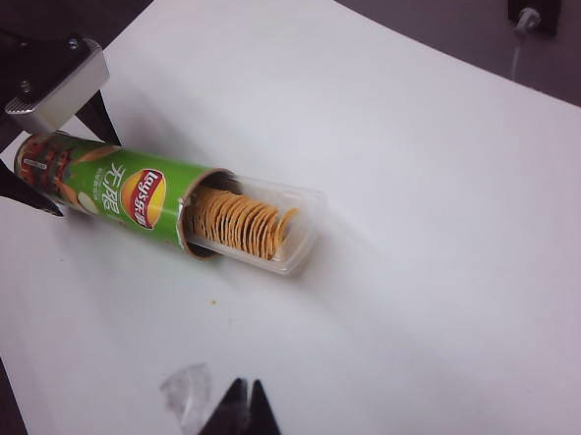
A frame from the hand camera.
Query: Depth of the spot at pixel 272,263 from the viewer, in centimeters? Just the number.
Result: 29.6
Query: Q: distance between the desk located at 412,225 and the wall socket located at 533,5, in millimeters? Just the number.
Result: 590
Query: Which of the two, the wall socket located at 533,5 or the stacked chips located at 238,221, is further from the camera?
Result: wall socket
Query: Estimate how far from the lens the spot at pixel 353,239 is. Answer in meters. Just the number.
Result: 0.321
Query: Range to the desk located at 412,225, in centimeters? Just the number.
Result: 30.9
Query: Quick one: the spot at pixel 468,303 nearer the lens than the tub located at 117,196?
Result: yes
